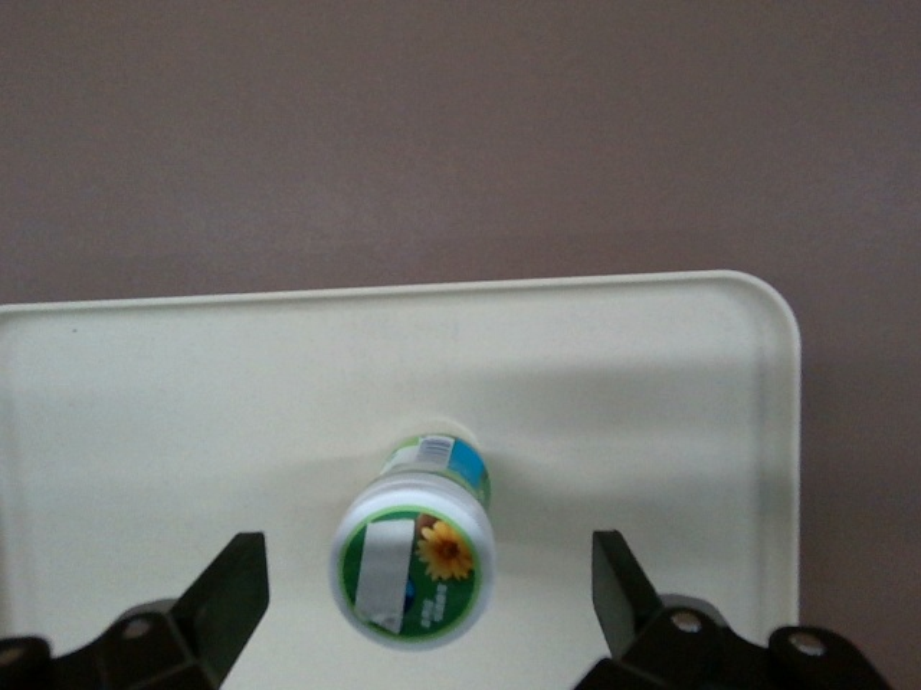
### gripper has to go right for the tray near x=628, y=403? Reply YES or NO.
YES.

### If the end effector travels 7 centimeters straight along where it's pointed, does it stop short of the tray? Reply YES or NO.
YES.

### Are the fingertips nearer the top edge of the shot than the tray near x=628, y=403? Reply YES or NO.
NO.

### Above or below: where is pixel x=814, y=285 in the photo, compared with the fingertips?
Above.

